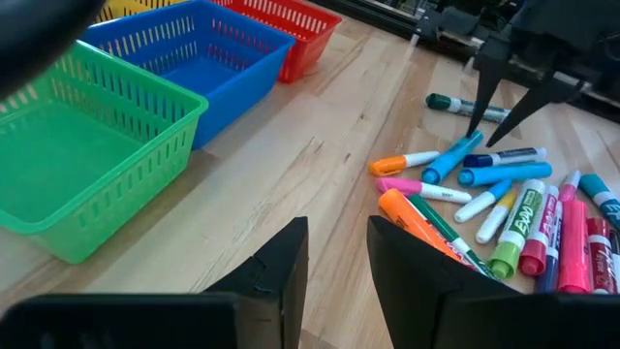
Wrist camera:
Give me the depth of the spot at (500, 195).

282 mm

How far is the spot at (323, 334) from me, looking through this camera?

167 mm

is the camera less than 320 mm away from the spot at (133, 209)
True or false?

true

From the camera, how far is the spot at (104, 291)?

156 mm

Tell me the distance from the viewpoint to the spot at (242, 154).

253 mm

